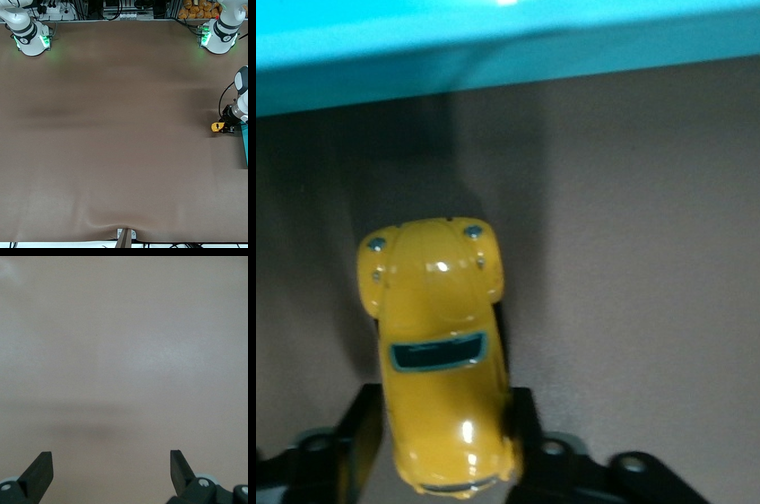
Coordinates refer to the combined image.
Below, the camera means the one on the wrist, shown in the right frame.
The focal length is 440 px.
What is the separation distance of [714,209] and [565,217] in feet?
0.186

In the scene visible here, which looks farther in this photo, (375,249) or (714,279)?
(714,279)

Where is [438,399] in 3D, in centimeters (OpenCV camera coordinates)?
(-2.2, 4.6, 13.3)

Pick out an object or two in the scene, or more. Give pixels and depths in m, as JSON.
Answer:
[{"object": "bin wall", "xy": [445, 52], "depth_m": 0.091}, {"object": "yellow beetle car", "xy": [440, 357], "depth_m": 0.134}]

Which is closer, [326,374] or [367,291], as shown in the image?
[367,291]

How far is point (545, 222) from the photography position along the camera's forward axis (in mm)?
165

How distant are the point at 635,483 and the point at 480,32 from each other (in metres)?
0.103

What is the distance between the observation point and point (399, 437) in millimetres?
136

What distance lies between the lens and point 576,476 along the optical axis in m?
0.109

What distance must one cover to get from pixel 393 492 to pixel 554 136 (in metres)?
0.162

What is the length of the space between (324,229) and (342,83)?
2.57 inches

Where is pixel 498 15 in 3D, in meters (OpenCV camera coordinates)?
(-0.002, -0.042, 0.079)

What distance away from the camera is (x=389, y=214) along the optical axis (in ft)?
0.523

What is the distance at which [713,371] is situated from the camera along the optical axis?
187 millimetres

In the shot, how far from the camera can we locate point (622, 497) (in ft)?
0.341

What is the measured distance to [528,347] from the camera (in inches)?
6.90

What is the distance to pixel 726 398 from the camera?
0.190 metres

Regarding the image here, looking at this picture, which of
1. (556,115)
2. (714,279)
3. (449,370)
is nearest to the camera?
(449,370)
